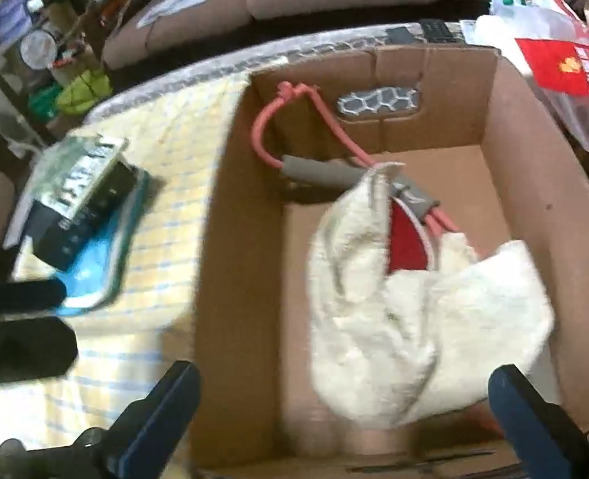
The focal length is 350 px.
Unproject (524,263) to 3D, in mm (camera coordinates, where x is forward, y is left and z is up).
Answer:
(217, -170, -16)

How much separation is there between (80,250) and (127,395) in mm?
267

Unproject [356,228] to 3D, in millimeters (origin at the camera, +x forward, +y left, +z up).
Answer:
(293, -52, 10)

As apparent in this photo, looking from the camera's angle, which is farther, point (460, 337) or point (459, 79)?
point (459, 79)

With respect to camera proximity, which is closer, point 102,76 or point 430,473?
point 430,473

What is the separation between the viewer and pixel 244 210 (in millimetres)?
286

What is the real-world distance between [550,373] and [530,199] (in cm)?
15.2

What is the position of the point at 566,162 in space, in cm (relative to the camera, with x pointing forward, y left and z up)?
(18.8, -18.9, 6.0)

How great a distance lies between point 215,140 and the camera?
1.632ft

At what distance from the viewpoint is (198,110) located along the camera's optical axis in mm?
553

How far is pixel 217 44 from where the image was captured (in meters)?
1.050

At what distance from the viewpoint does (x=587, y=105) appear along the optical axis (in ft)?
0.636

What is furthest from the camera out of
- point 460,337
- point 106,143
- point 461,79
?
point 106,143

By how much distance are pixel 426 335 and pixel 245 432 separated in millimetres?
144

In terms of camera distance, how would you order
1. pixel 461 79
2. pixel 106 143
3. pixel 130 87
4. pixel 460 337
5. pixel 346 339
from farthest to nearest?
1. pixel 130 87
2. pixel 106 143
3. pixel 461 79
4. pixel 346 339
5. pixel 460 337

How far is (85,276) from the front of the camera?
412 mm

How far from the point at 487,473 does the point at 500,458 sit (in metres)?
0.031

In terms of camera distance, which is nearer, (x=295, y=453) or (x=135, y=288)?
(x=295, y=453)

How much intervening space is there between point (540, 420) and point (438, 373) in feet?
0.543

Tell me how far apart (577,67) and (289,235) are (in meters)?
0.332

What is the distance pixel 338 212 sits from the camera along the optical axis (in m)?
0.303

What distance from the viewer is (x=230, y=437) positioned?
0.642 ft

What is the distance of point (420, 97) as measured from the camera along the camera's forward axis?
0.329 m
